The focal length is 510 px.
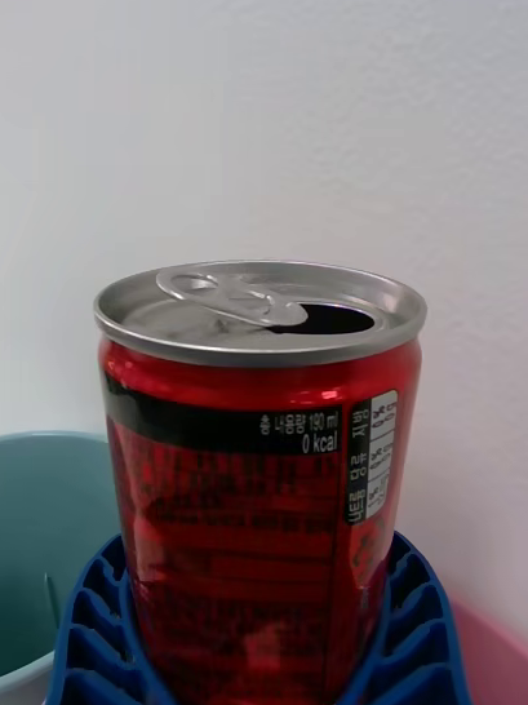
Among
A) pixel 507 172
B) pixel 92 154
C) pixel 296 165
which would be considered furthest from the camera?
pixel 92 154

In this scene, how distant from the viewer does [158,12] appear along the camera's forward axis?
20.3 cm

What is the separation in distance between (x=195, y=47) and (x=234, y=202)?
6.1 centimetres

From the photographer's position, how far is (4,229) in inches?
11.44

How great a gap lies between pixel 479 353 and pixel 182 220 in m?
0.133

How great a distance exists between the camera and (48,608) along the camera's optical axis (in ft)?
1.060

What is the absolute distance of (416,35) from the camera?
0.159 m

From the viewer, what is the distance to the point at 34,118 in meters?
0.255

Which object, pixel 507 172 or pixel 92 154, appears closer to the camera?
pixel 507 172

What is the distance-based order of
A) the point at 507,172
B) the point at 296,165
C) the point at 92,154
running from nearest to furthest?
the point at 507,172 → the point at 296,165 → the point at 92,154

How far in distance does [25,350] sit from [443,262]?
25.5 centimetres

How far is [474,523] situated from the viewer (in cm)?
19.1

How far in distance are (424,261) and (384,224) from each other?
19 millimetres

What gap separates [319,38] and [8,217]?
0.201 metres

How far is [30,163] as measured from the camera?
0.870ft

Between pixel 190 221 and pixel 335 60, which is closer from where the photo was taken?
pixel 335 60

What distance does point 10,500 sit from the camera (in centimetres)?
29.2

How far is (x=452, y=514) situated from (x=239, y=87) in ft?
0.599

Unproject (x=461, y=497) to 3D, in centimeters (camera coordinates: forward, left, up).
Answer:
(19.1, -7.5, -5.5)

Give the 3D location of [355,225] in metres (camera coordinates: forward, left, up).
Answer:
(0.184, -0.033, 0.046)

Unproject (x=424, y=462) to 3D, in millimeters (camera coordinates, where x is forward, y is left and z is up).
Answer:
(195, -61, -42)

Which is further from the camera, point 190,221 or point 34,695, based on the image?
point 190,221

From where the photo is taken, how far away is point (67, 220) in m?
0.262
